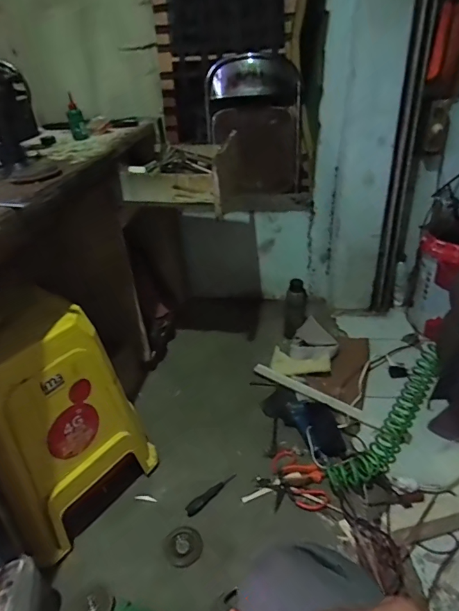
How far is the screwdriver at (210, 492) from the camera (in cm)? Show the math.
Edges: (187, 515), (235, 473)
True size parallel to the image plane ≈ 15.4 cm
Apparent size = √((235 - 187)² + (515 - 473)²) = 64 px
Focal length ≈ 420 px
Distance from the camera = focal length × true size / apparent size = 420 × 15.4 / 64 = 101.1 cm
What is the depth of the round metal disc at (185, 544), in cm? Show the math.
Edges: (183, 526), (183, 568)
True size parallel to the image plane ≈ 9.2 cm
Apparent size = 568 - 526 = 42 px
Distance from the camera = focal length × true size / apparent size = 420 × 9.2 / 42 = 92.0 cm
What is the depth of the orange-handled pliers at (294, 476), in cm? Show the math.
Edges: (256, 478), (324, 474)
True size parallel to the image plane ≈ 16.9 cm
Apparent size = √((324 - 256)² + (478 - 474)²) = 68 px
Distance from the camera = focal length × true size / apparent size = 420 × 16.9 / 68 = 104.4 cm
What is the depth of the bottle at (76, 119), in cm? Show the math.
Edges: (69, 92), (82, 140)
True size parallel to the image plane ≈ 13.4 cm
Apparent size = √((82 - 69)² + (140 - 92)²) = 50 px
Distance from the camera = focal length × true size / apparent size = 420 × 13.4 / 50 = 112.6 cm
